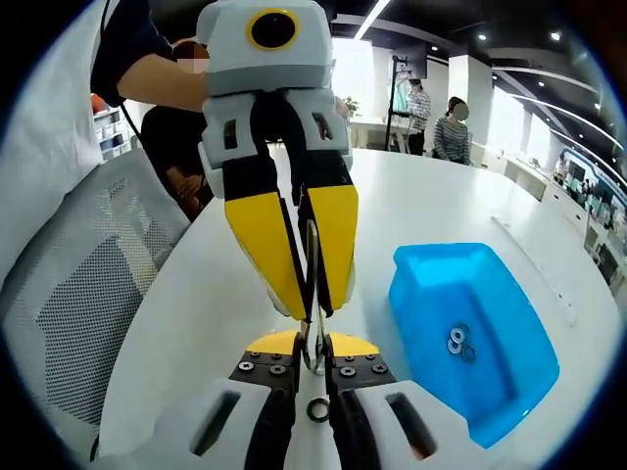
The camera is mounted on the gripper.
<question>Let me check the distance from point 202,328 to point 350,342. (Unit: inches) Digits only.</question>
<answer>5.2</answer>
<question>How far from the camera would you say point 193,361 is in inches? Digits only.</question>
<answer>4.9</answer>
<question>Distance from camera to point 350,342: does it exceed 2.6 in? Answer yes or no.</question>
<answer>Yes</answer>
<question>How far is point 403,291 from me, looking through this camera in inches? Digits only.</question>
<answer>5.8</answer>
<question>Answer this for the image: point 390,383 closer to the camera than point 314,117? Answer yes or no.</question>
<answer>Yes</answer>
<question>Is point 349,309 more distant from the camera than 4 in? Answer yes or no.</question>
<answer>Yes</answer>
